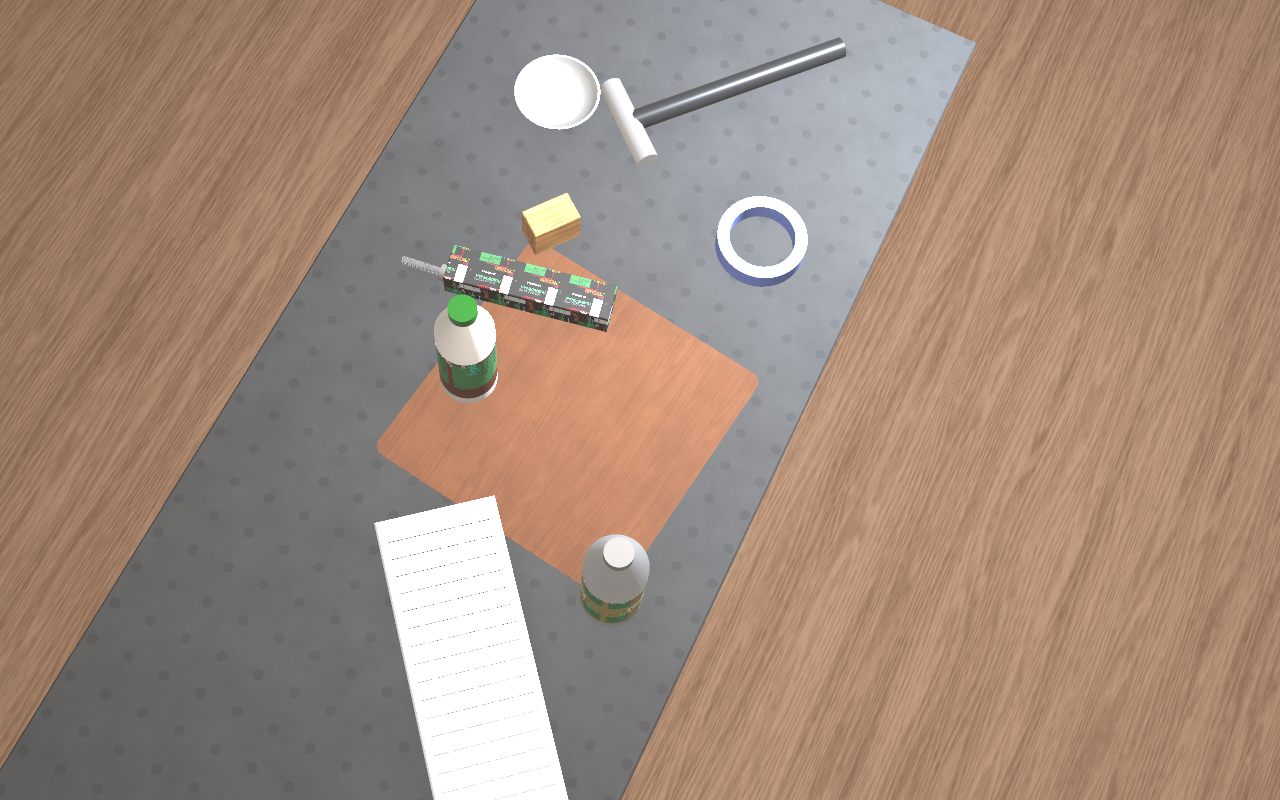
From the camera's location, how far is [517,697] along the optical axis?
5.460 feet

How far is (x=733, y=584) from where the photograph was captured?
2574 mm

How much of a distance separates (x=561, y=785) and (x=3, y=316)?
1.494 m

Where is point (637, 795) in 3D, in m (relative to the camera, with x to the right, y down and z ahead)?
(-0.004, 0.594, 2.449)

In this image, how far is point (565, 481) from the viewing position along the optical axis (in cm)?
176.4

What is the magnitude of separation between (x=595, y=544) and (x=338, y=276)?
1.526 feet

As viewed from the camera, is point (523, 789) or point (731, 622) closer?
point (523, 789)

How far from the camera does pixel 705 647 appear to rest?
2535 mm

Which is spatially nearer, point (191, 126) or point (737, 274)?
point (737, 274)

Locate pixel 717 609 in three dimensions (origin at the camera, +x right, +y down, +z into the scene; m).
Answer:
(0.122, 0.329, 2.558)

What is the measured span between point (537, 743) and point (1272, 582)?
4.910 feet

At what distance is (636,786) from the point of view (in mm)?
2453

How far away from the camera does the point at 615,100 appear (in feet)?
6.258

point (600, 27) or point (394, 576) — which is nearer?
point (394, 576)

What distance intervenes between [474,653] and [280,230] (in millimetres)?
1275

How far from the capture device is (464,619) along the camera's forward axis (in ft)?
5.532

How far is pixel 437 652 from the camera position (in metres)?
1.672
